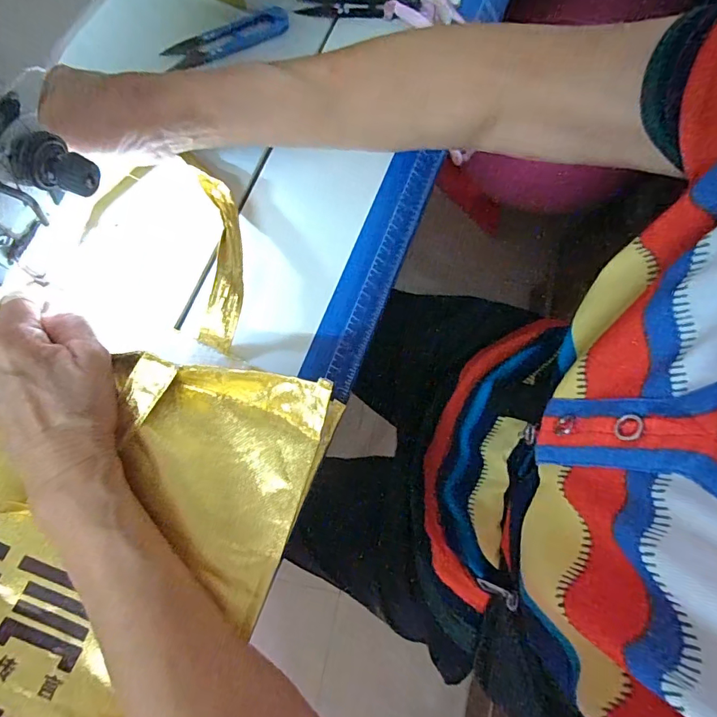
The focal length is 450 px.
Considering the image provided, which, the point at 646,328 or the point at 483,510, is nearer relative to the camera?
the point at 646,328

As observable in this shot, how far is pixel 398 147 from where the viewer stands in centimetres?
31.6

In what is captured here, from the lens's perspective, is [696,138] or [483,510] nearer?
[696,138]

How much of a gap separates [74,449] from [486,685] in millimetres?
356

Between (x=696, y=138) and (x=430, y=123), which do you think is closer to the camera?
(x=696, y=138)

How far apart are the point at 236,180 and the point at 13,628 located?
1.019 ft

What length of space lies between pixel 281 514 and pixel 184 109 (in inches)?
9.79

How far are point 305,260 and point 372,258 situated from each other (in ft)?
0.164

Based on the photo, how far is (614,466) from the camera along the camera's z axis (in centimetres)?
23.9

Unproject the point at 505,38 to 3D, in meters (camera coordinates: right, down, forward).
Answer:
(0.088, -0.196, 0.273)

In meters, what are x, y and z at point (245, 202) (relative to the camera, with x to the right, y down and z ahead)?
(-0.085, -0.117, 0.321)

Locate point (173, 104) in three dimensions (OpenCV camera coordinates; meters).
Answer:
(-0.109, -0.149, 0.249)

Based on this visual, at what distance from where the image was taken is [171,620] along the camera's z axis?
209mm

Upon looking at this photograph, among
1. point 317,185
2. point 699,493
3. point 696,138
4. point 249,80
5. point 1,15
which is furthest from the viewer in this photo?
point 317,185

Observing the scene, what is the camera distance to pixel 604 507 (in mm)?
235

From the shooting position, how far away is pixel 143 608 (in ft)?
0.684

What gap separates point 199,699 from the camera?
19.5 cm

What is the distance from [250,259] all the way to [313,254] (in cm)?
4.6

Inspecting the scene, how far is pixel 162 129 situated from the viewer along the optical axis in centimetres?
25.5

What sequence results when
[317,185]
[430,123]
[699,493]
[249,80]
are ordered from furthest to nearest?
[317,185] → [430,123] → [249,80] → [699,493]

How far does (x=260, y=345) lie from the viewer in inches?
11.93

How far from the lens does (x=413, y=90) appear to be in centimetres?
27.6

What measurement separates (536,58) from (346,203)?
14.5 cm
